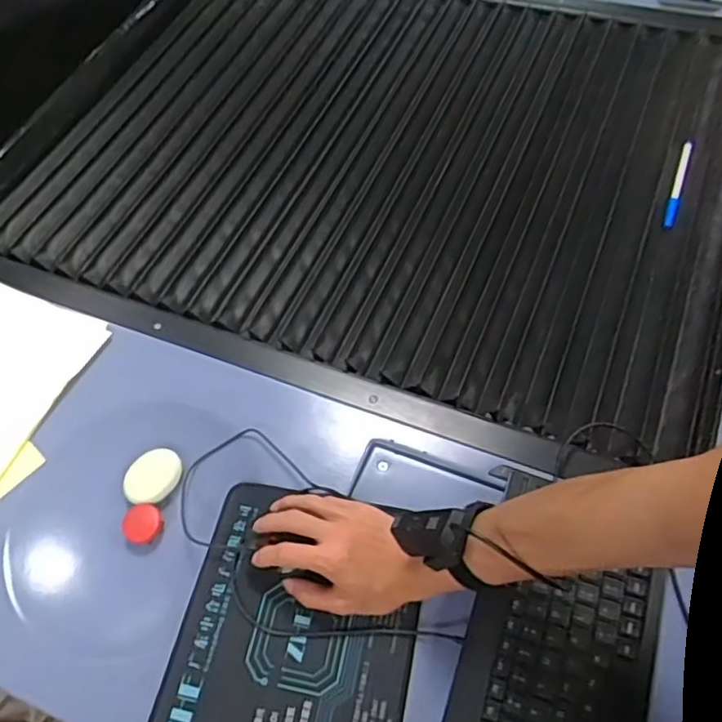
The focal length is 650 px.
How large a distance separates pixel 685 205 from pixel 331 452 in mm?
544

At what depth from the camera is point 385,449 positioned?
66.5cm

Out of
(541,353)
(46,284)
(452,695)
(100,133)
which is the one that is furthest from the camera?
(100,133)

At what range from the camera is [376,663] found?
558 millimetres

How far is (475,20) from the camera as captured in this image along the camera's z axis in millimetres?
1050

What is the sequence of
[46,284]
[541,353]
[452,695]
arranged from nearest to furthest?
1. [452,695]
2. [541,353]
3. [46,284]

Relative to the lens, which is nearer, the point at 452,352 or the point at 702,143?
the point at 452,352

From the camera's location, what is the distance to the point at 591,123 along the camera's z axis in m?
0.902

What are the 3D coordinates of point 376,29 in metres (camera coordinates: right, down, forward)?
(0.026, -0.531, 1.049)

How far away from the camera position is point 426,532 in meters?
0.488

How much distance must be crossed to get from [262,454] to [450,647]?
26.0 cm

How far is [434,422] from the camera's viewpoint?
2.220ft

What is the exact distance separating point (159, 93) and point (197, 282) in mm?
394

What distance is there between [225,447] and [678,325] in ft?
1.680

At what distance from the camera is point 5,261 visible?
850 mm

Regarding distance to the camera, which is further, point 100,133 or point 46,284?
point 100,133

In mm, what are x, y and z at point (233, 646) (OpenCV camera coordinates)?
(-112, 251, 575)

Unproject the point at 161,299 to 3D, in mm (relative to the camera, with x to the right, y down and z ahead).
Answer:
(-243, -75, 796)

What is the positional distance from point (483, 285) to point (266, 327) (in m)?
0.260

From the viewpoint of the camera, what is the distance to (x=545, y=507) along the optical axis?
1.405 feet

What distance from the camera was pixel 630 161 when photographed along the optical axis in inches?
33.84

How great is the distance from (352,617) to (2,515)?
37.0 centimetres

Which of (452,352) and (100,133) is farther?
(100,133)
